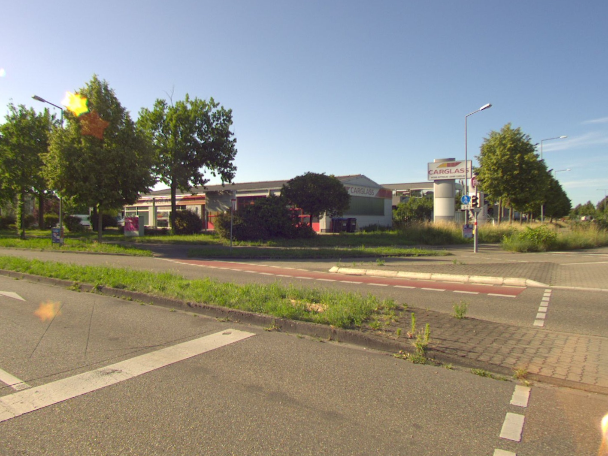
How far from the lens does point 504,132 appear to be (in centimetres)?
3273

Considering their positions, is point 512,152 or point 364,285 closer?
point 364,285

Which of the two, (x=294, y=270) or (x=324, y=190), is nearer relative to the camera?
(x=294, y=270)

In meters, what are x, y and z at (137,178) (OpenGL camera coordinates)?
(-9.78, 2.82, -24.19)

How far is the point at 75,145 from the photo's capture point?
24172 millimetres

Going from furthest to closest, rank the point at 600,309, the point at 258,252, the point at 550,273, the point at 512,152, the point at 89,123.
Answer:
the point at 512,152
the point at 89,123
the point at 258,252
the point at 550,273
the point at 600,309

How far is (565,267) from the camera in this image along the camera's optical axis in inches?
616

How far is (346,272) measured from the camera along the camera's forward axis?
14176mm

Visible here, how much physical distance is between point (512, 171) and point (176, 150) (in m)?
24.1

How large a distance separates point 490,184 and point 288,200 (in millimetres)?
14854

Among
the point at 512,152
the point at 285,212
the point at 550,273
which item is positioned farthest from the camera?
the point at 512,152

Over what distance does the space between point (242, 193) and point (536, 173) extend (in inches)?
994

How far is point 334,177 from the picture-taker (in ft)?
103

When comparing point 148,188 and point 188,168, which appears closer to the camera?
point 148,188

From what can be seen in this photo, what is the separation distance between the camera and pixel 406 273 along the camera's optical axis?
13.2 metres

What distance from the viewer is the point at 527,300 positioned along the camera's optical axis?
910cm

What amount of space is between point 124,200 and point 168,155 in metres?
4.71

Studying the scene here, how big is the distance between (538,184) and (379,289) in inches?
1072

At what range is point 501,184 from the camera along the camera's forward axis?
32328 millimetres

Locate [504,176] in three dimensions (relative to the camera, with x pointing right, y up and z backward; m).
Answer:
(14.47, 3.69, -32.81)

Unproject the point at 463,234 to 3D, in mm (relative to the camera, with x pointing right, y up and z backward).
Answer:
(10947, -385, -31161)

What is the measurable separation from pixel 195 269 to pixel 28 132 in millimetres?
21208

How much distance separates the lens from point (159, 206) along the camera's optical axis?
1979 inches
